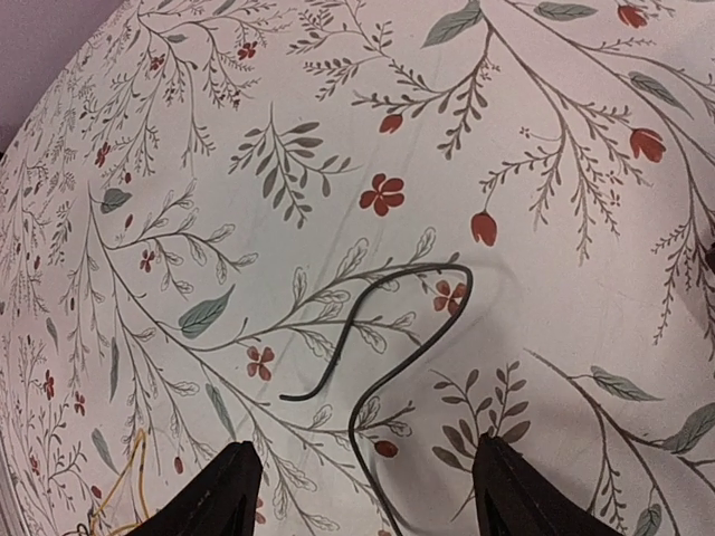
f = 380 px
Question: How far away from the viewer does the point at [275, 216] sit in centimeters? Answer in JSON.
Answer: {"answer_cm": 15.3}

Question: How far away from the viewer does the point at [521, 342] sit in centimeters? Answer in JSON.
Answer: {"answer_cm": 11.3}

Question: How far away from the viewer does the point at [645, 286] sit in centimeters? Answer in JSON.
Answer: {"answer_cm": 10.2}

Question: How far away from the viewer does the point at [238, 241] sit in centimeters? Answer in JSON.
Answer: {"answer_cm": 15.6}

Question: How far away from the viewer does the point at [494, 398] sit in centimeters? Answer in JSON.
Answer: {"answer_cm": 11.2}

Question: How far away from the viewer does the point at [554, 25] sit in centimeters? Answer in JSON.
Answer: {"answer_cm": 13.1}

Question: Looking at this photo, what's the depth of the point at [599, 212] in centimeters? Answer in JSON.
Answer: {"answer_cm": 11.2}

